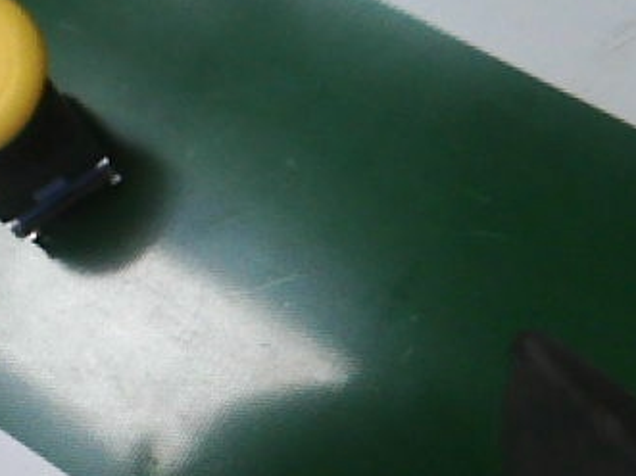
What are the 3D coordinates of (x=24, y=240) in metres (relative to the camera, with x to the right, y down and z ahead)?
(-0.076, 0.001, 0.239)

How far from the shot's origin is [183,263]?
239 millimetres

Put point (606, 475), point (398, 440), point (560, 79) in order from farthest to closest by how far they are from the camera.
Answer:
point (560, 79) > point (398, 440) > point (606, 475)

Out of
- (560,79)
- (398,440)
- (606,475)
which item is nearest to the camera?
(606,475)

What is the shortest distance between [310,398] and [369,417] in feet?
0.048

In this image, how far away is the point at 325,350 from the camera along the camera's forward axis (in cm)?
23.6

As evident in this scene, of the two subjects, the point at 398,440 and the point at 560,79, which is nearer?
the point at 398,440

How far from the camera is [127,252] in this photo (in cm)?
23.9

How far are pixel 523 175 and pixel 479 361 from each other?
48 millimetres

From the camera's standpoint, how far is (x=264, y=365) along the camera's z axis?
0.235m

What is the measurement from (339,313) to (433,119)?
0.056m

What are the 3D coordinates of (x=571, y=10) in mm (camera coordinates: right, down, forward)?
(85, -77, 325)

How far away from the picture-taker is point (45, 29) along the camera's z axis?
249 millimetres

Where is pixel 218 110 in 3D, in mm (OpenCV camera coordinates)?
(-26, -34, 246)

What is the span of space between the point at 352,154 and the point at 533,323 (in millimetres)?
60

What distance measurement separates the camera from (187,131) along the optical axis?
245 mm

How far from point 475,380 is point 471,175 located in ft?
0.166

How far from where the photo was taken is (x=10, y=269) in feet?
0.779

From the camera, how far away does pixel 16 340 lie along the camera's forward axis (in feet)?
0.769

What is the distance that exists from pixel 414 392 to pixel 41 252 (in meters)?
0.099

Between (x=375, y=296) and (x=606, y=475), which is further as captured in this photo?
(x=375, y=296)

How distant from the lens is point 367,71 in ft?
0.816
